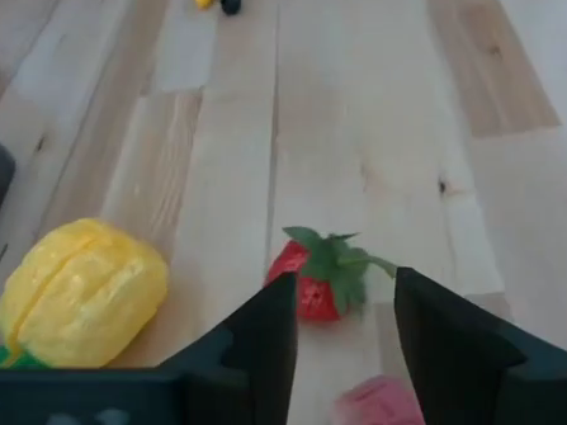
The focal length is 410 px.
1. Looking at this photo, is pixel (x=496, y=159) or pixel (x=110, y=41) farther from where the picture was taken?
Pixel (x=110, y=41) is the more distant one.
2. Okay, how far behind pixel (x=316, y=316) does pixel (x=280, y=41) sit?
Pixel (x=280, y=41) sits 4.5 inches further back.
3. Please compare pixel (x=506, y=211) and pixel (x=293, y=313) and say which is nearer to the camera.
The closer one is pixel (x=293, y=313).
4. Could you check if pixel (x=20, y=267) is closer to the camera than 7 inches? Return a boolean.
True
